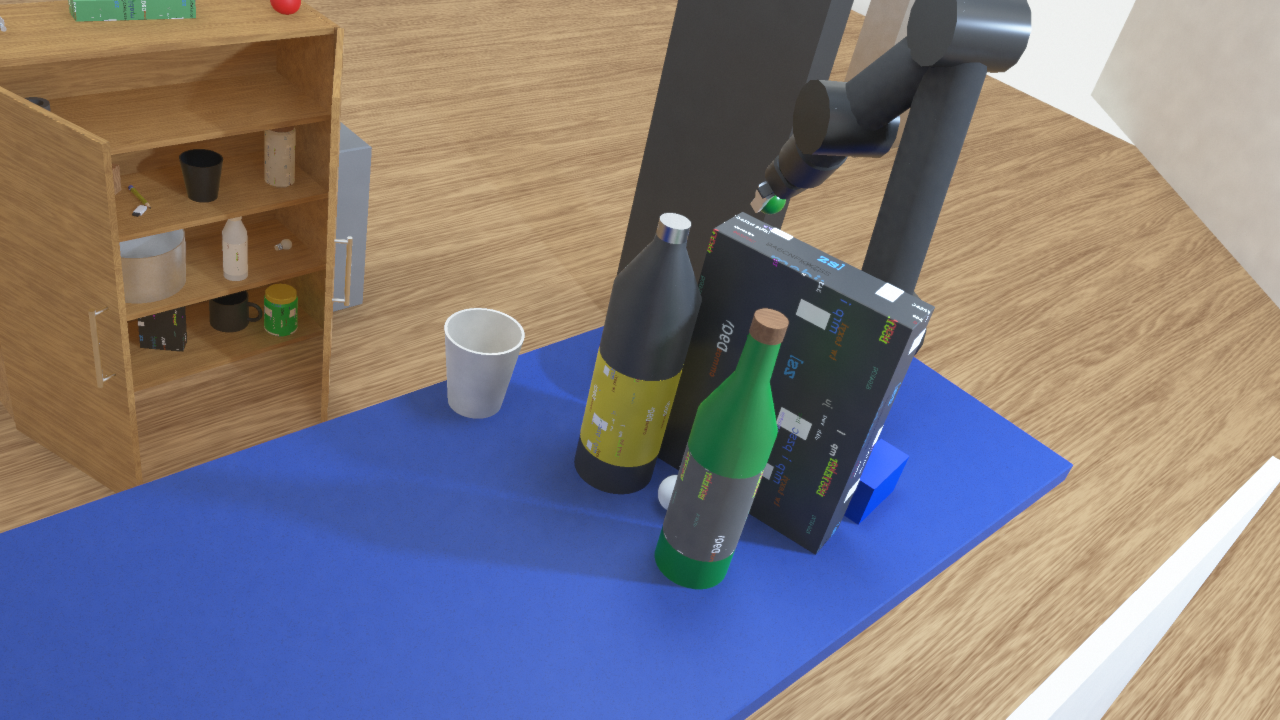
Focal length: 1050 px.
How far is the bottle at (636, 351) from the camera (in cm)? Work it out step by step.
Actual size ≈ 8.5 cm
Opposite edges: (600, 341), (683, 364)
Size in the image = sqrt((683 - 600)^2 + (364 - 341)^2) = 86 px
Depth = focal length * actual size / size in the image = 1050 * 8.5 / 86 = 103.8 cm
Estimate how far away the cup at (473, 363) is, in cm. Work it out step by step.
Actual size ≈ 12.1 cm
Opposite edges: (457, 412), (491, 310)
Size in the image = sqrt((491 - 457)^2 + (412 - 310)^2) = 108 px
Depth = focal length * actual size / size in the image = 1050 * 12.1 / 108 = 117.6 cm
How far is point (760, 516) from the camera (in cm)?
113.3
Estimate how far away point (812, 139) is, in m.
1.165
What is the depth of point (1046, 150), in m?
4.842
